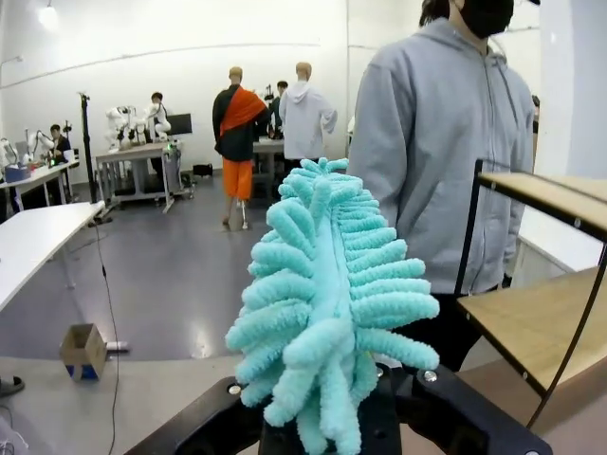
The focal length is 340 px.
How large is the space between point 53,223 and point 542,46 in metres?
2.703

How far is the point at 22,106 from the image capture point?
420.8 centimetres

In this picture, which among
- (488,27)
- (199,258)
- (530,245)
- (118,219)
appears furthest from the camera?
(118,219)

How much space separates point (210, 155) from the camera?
5.586m

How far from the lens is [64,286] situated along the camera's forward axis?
234.5cm

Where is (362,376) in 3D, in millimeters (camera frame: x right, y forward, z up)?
(16, 86, -39)

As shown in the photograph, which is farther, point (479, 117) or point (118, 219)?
point (118, 219)

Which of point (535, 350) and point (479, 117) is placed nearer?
point (535, 350)

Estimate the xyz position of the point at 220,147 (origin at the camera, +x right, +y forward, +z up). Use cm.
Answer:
(-80.7, 316.7, 82.5)

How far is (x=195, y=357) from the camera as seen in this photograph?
1730mm

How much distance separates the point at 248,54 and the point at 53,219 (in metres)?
4.681

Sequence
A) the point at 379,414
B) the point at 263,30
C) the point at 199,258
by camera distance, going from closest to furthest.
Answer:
1. the point at 379,414
2. the point at 199,258
3. the point at 263,30

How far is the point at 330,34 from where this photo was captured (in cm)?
512.6

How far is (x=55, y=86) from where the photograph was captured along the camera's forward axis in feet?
14.124

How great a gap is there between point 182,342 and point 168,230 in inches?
73.51

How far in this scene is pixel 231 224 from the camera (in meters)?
3.507

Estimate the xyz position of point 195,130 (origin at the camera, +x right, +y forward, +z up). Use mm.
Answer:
(-1800, 5332, 1705)

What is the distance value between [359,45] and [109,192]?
183.45 inches

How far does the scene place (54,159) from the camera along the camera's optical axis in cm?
317.2

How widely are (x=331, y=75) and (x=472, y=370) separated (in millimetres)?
5722

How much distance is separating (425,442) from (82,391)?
1747 millimetres

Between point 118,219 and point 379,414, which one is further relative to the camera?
point 118,219

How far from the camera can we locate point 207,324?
2019mm
